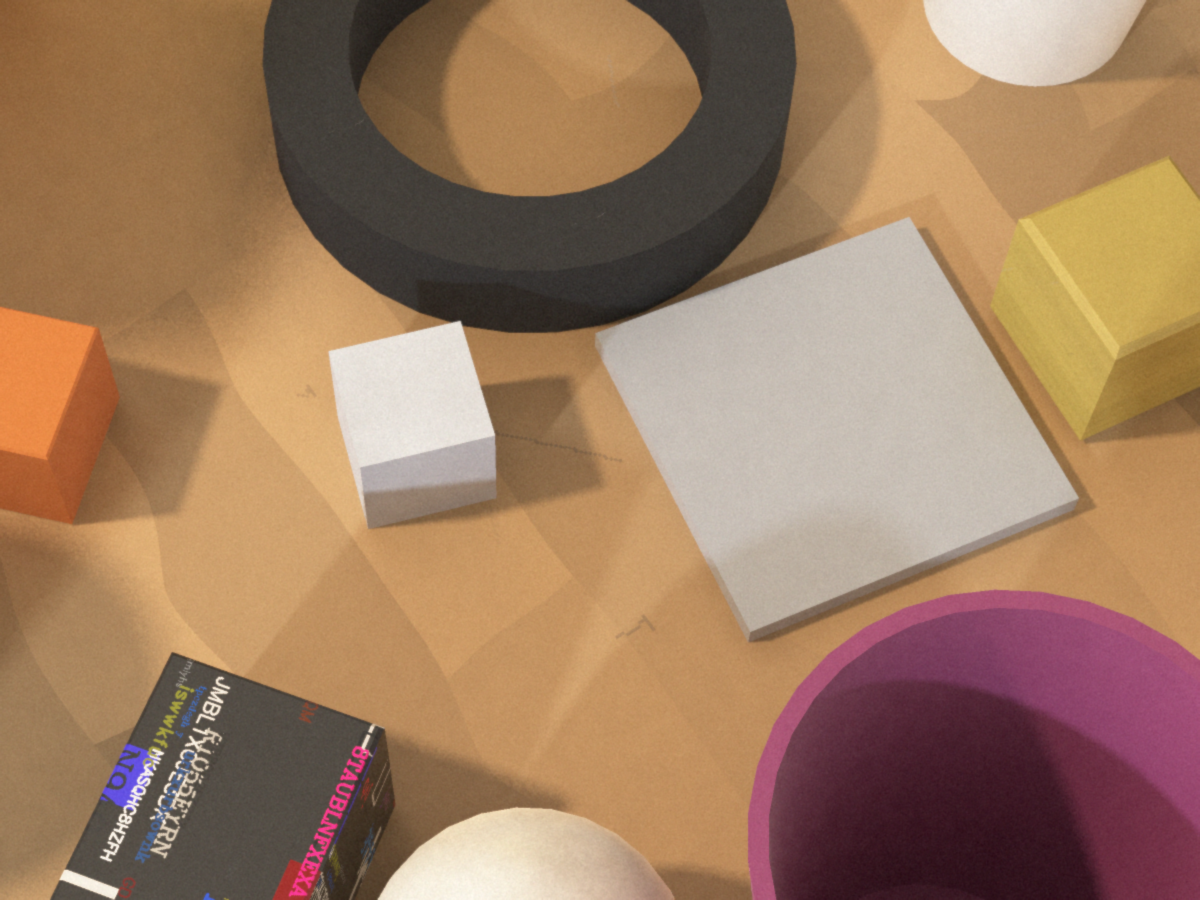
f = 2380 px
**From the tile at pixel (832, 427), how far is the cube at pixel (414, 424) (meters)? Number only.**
0.086

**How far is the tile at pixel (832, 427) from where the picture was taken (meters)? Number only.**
0.478

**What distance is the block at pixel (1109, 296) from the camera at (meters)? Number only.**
0.458

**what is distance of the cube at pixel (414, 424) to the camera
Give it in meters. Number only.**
0.451

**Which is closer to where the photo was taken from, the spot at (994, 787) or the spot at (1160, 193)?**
spot at (994, 787)

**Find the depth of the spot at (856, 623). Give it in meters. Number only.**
0.463

